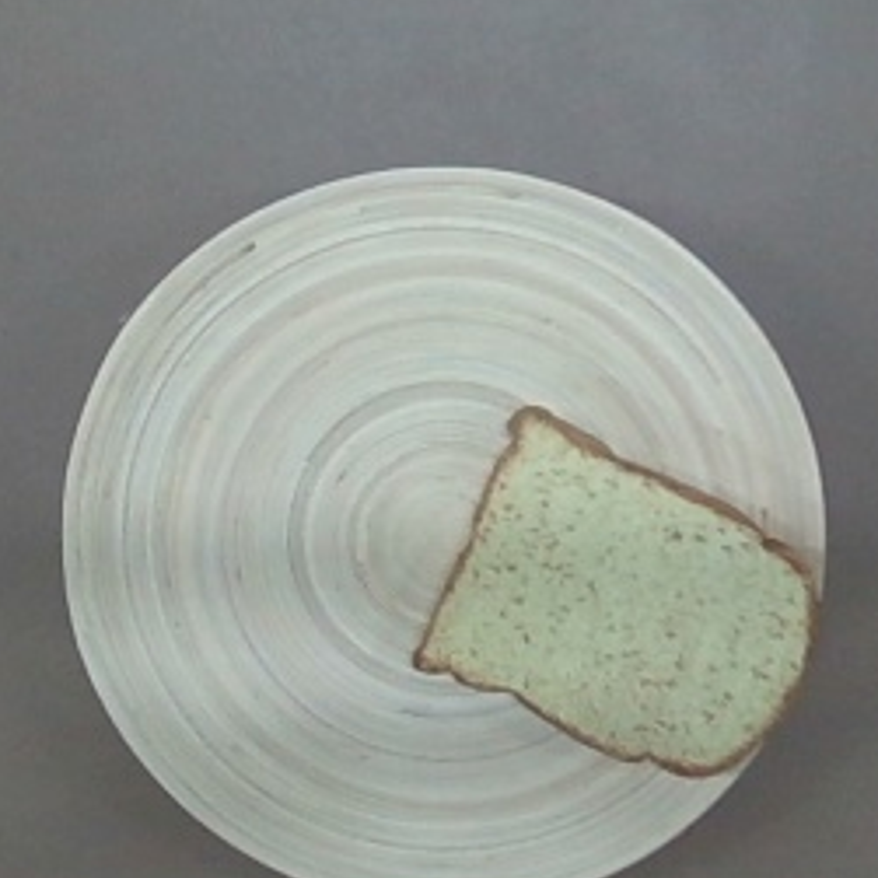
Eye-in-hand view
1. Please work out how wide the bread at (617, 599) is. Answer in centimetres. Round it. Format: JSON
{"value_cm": 14}
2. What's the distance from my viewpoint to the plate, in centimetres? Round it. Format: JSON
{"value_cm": 54}
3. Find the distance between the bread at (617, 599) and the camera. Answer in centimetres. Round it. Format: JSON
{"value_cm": 53}
